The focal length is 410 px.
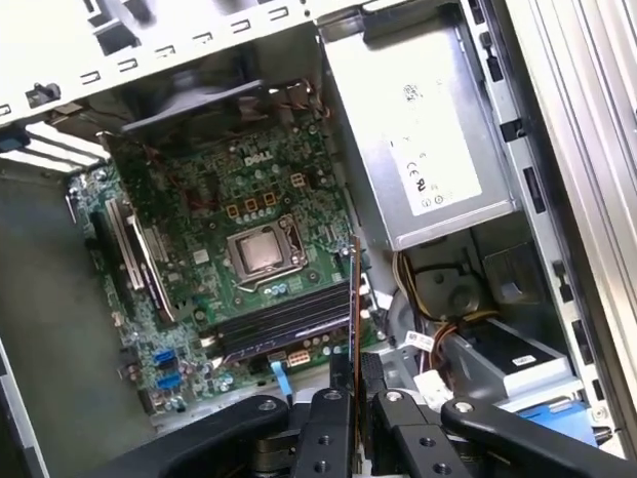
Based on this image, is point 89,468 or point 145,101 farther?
point 89,468

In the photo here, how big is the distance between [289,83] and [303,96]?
0.070ft

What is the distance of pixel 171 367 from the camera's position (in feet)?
1.261

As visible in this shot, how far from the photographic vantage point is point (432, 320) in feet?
1.224

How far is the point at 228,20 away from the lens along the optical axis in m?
0.223

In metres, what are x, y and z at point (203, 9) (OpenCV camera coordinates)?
(-0.110, -0.219, 0.388)

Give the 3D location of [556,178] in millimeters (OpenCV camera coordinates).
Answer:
(133, -34, 224)

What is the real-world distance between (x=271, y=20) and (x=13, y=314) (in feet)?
0.847

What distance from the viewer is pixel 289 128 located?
0.381m

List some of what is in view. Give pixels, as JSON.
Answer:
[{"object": "ram", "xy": [354, 291]}]

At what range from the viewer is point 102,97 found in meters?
0.239

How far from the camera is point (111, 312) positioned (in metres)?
0.388

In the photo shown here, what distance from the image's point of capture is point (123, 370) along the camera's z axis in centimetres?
37.6

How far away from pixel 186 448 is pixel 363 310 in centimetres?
29.9

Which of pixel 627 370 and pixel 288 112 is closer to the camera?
pixel 627 370

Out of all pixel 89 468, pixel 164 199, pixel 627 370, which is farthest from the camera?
pixel 164 199

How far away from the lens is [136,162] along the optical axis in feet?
1.148

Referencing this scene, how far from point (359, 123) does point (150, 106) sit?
0.126 m
